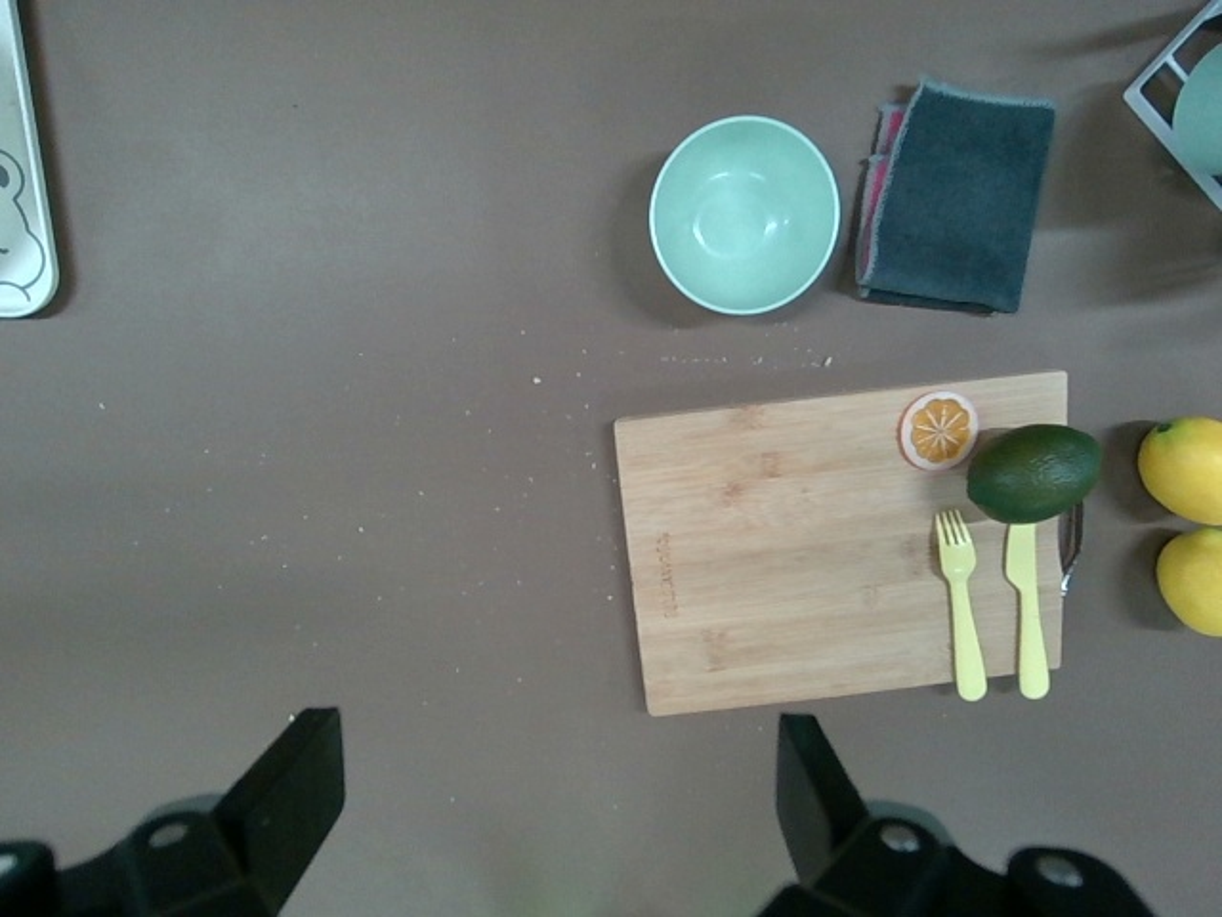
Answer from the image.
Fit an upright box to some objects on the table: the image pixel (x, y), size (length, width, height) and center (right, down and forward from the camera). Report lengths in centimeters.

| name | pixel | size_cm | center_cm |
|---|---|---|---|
| dark green cloth | [953, 224] | [14.3, 11.2, 2.4] | [23.4, -17.4, 50.1] |
| mint green bowl | [745, 213] | [12.0, 11.6, 4.8] | [8.5, -15.8, 49.2] |

